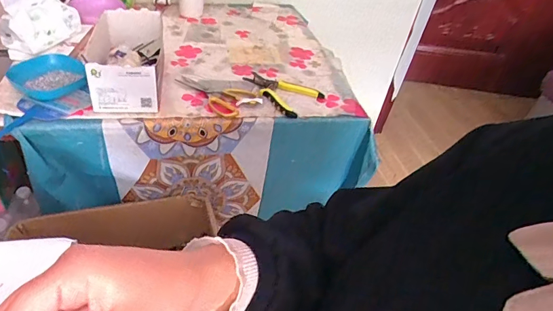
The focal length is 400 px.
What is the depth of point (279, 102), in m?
0.823
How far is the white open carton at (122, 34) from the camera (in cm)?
79.2
